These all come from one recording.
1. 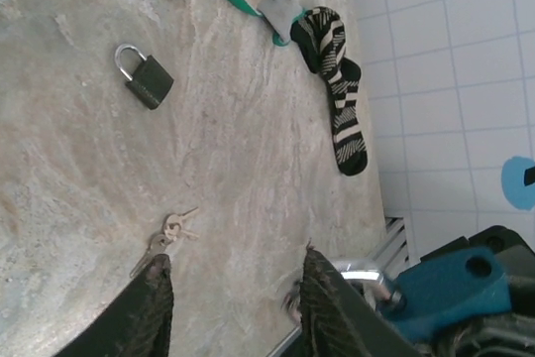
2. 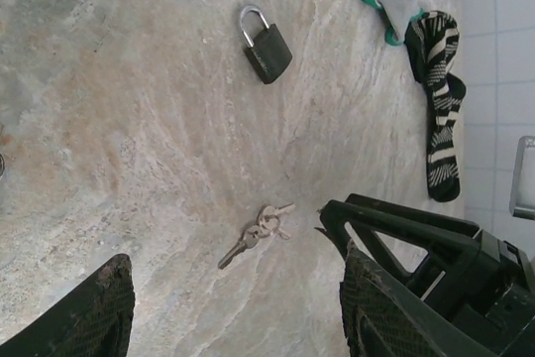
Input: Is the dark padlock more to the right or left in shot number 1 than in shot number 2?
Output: left
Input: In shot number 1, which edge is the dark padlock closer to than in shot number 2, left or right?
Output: left
